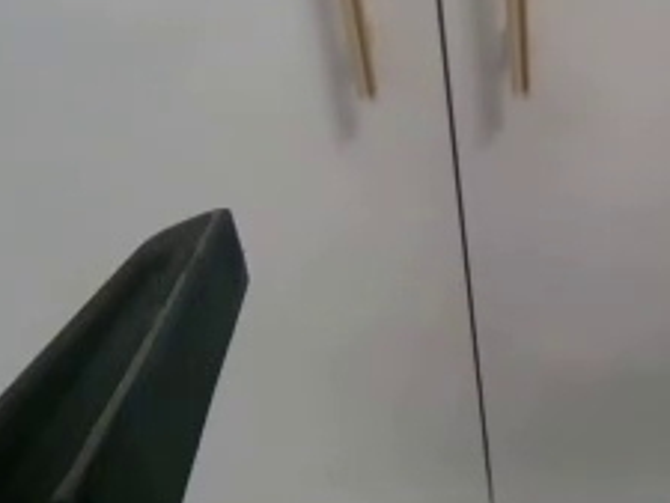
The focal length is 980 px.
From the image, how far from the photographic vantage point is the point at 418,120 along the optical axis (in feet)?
1.823

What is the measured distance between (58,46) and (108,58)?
0.082 ft

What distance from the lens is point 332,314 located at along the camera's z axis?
67.5 centimetres

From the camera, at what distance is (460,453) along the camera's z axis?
78.4 centimetres

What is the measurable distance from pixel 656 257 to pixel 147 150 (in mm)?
322

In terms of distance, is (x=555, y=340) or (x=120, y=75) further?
(x=555, y=340)

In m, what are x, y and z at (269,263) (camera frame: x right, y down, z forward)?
(-0.038, 0.007, 0.643)

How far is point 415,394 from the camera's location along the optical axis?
73.0cm

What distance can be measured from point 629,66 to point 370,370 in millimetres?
305

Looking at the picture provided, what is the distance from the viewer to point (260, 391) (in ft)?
2.414

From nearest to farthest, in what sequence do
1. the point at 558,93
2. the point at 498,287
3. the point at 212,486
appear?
the point at 558,93
the point at 498,287
the point at 212,486

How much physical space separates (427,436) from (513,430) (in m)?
0.069

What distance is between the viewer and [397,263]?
2.086 feet

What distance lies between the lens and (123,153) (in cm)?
59.0

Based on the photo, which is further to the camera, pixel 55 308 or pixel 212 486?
pixel 212 486

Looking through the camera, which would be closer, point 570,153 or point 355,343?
point 570,153

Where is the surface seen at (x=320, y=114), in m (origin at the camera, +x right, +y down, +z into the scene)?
(-0.005, -0.077, 0.559)

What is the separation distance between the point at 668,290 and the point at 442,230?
0.542 ft

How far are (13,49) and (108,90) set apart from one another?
5.0 centimetres

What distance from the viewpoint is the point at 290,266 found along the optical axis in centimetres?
64.5

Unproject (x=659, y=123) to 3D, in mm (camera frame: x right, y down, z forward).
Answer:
(189, -76, 540)

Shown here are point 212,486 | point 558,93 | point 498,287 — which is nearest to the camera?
point 558,93

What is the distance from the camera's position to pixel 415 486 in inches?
32.20
